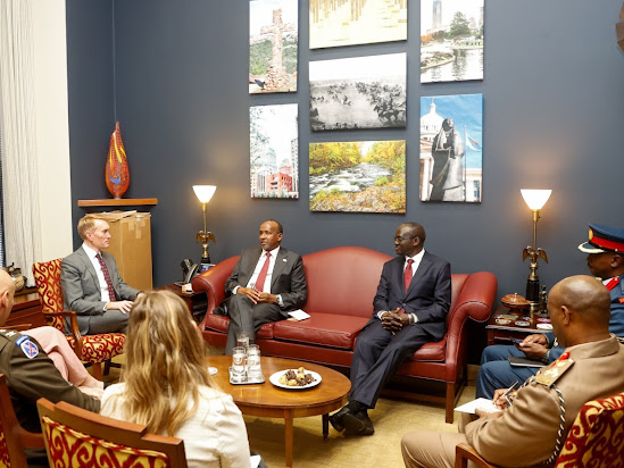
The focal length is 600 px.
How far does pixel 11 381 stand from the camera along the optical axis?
7.47ft

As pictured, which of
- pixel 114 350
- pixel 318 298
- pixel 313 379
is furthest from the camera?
pixel 318 298

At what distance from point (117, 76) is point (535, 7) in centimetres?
437

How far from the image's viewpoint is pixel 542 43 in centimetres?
498

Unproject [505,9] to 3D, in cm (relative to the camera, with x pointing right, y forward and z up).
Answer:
(162, 505, 188)

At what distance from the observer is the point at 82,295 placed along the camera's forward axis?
15.7 feet

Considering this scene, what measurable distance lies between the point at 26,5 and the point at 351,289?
4150 mm

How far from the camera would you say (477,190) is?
5237mm

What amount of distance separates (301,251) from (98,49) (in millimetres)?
3119

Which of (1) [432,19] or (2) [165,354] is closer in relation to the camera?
(2) [165,354]

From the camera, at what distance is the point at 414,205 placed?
5486 millimetres

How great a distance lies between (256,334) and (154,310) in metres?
3.18

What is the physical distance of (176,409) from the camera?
1.80 metres

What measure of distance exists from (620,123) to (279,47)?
10.1 feet

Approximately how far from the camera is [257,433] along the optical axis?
4.07 meters

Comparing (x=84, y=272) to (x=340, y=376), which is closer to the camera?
(x=340, y=376)

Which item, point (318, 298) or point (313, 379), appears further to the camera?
point (318, 298)

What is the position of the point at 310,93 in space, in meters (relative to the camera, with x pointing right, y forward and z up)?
(-0.01, 5.72, 1.34)

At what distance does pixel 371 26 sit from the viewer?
214 inches

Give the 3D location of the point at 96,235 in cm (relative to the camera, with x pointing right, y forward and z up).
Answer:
(-174, 483, -1)

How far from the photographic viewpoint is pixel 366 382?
4.21 metres

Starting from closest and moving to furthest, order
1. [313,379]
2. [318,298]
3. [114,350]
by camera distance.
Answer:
1. [313,379]
2. [114,350]
3. [318,298]

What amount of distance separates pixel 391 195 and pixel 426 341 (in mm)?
1518
